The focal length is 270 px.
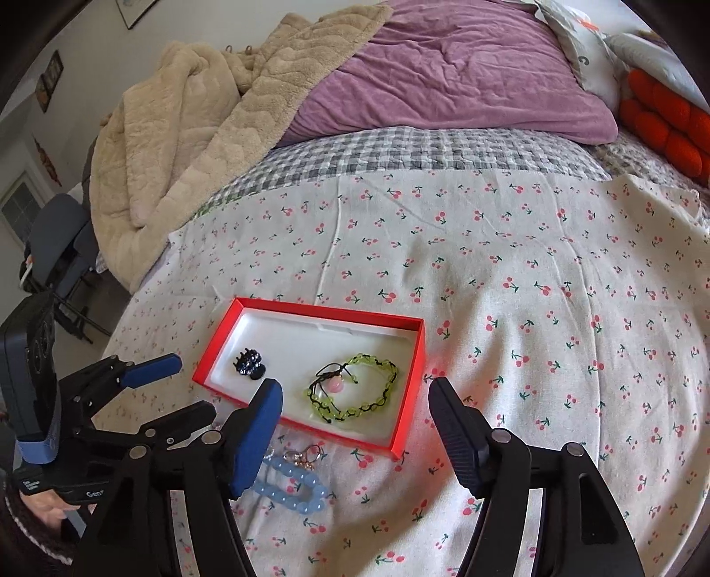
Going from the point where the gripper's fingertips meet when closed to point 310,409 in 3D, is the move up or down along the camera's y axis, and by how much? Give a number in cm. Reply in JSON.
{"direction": "down", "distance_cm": 3.4}

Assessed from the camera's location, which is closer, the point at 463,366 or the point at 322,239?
the point at 463,366

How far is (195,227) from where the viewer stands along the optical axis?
1.489ft

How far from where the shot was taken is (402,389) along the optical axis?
0.590ft

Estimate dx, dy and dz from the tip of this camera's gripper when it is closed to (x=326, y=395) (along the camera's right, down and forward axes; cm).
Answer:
(-2.3, 2.4, 6.4)

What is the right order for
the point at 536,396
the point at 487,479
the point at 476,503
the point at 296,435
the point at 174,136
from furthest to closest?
the point at 174,136
the point at 296,435
the point at 536,396
the point at 476,503
the point at 487,479

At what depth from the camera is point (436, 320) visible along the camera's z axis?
0.791 ft

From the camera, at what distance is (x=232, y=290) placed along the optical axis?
13.03 inches

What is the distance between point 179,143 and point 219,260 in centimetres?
53.1

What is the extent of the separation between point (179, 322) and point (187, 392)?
122mm

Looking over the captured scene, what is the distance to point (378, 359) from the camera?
0.199 m

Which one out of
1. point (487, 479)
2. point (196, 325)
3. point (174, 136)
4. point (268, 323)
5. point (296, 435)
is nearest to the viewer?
point (487, 479)

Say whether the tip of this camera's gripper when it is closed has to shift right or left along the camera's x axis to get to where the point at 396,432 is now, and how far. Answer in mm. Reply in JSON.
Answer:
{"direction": "right", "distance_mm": 22}

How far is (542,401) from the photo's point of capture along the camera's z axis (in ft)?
0.558

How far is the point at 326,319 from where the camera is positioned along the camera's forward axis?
0.224 meters

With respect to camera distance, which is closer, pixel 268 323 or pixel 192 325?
pixel 268 323

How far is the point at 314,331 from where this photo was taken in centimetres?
22.8

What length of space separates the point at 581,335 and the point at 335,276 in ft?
0.851

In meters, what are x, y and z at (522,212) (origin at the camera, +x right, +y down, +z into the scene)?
(0.201, -0.119, 0.269)

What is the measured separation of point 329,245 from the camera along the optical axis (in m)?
0.334

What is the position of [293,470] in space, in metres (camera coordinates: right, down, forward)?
(-0.052, 0.131, 0.196)

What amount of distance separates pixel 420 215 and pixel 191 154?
0.708 metres

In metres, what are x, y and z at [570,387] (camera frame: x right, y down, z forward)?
(0.175, 0.062, 0.166)

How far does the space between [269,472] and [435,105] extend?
24.91 inches

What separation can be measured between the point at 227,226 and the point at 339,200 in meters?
0.205

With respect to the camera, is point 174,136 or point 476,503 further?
point 174,136

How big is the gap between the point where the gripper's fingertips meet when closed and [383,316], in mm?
78
